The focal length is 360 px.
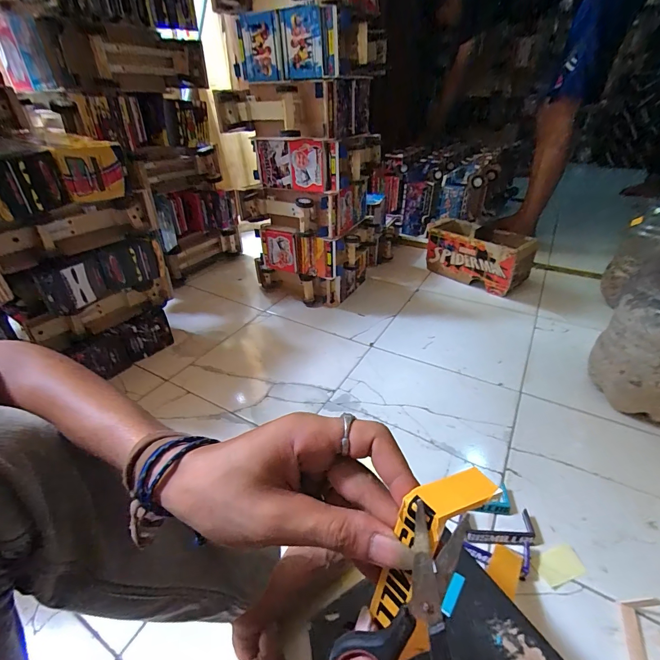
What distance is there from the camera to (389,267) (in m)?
1.447

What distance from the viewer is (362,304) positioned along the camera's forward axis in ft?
3.966

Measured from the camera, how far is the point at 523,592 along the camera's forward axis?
52.2 centimetres

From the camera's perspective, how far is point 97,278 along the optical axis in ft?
2.791

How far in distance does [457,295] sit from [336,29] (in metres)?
0.822

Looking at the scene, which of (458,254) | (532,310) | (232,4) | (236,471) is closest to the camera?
(236,471)

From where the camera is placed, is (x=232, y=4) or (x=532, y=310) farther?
(x=532, y=310)

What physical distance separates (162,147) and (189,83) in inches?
8.15

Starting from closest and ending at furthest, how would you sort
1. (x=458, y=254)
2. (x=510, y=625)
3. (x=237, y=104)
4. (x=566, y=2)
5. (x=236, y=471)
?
(x=236, y=471) → (x=510, y=625) → (x=237, y=104) → (x=458, y=254) → (x=566, y=2)

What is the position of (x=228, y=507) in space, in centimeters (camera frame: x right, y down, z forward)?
(-5.2, 9.1, 18.3)

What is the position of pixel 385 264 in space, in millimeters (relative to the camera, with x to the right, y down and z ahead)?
(229, -269, 1474)

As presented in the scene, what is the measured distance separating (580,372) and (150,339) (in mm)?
1122

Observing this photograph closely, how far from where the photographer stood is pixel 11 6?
32.78 inches

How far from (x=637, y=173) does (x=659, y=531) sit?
2.256 meters

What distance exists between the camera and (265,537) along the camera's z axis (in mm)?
178

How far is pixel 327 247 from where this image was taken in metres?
1.053

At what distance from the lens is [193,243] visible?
1332 millimetres

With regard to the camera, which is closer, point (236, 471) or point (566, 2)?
point (236, 471)

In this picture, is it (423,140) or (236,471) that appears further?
(423,140)

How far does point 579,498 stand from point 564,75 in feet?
4.189

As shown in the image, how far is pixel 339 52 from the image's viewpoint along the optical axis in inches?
32.46

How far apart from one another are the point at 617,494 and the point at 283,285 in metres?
1.021

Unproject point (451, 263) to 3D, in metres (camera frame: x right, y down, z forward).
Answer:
(0.443, -0.242, 1.309)
